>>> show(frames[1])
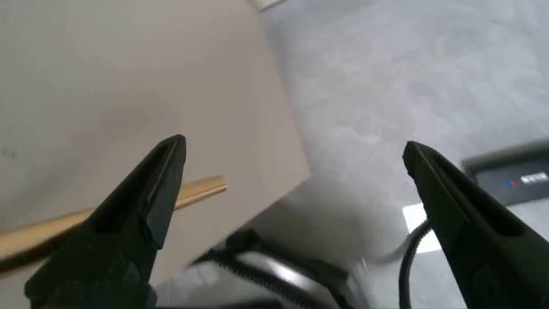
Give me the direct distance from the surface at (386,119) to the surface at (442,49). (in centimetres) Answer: Straight-line distance, the surface at (386,119) to the surface at (442,49): 18.2 cm.
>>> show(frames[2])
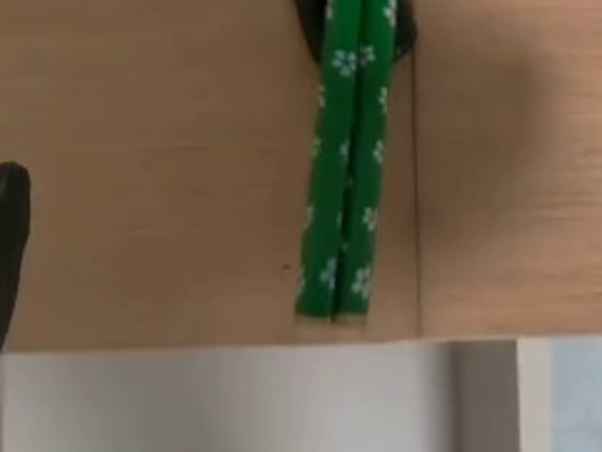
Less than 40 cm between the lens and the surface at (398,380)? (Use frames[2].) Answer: no
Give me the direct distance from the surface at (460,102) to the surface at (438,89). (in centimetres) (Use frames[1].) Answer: The vector from the surface at (460,102) to the surface at (438,89) has a length of 4.9 cm.
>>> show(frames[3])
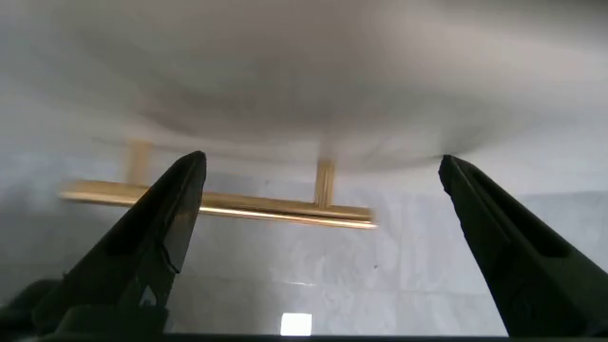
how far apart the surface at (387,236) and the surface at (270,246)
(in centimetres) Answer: The surface at (387,236) and the surface at (270,246) are 20.7 cm apart.
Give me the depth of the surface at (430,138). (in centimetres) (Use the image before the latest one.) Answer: Along the camera's viewing axis, the surface at (430,138) is 16.0 cm out.
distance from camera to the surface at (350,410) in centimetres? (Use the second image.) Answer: Relative to the camera, the surface at (350,410) sits at a depth of 53.9 cm.
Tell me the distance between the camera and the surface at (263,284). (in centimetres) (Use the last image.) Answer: Looking through the camera, the surface at (263,284) is about 53.4 cm away.
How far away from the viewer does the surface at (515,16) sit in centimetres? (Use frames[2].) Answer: The camera is separated from the surface at (515,16) by 16.2 cm.
